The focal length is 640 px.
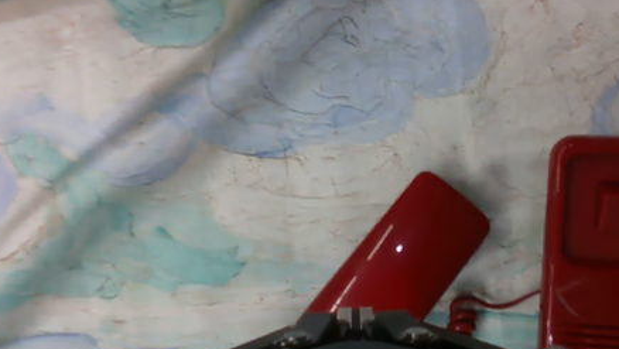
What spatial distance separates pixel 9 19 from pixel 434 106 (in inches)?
8.92

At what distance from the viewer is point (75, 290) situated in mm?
354

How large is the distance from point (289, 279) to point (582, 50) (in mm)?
196

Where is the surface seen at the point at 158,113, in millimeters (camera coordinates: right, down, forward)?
(-75, -31, 326)

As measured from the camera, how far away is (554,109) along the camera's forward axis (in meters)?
0.323

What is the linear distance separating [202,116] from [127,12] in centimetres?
7.1

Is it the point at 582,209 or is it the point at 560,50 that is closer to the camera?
the point at 582,209

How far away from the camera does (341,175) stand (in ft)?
1.105

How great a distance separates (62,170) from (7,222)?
40mm

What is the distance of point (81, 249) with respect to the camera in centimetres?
34.5

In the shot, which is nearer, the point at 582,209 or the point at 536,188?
the point at 582,209

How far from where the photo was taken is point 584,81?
32.0 centimetres

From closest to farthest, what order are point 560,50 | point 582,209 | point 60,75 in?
point 582,209 → point 560,50 → point 60,75

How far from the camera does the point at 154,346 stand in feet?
1.167

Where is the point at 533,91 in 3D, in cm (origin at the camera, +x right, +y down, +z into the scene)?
(11.7, -4.3, 32.3)

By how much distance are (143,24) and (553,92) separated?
217 millimetres

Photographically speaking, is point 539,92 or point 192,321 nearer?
point 539,92

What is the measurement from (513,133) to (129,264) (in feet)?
0.704

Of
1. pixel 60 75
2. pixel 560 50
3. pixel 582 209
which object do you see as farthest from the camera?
pixel 60 75

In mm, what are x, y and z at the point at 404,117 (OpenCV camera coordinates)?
(50, -30, 331)

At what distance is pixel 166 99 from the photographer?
328 mm

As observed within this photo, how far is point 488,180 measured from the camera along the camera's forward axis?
32.9cm

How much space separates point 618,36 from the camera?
316mm
